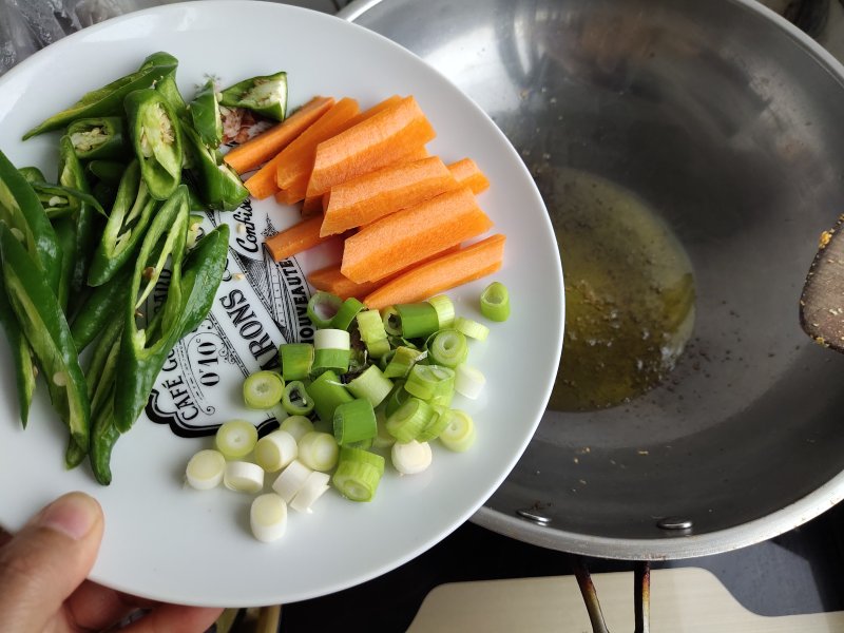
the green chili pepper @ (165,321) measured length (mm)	80
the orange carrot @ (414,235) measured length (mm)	53
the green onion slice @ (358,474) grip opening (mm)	15
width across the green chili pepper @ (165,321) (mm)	18
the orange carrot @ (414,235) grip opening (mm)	19
